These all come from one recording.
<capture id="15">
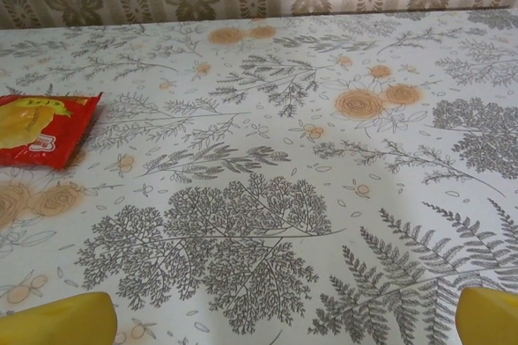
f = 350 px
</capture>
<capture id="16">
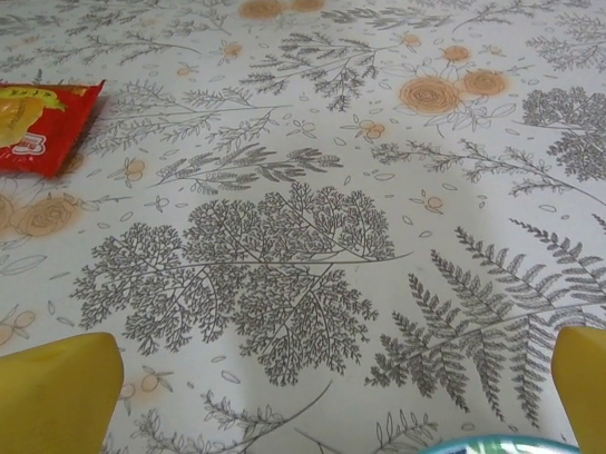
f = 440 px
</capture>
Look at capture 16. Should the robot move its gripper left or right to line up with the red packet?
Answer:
left
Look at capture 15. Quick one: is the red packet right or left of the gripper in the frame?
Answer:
left
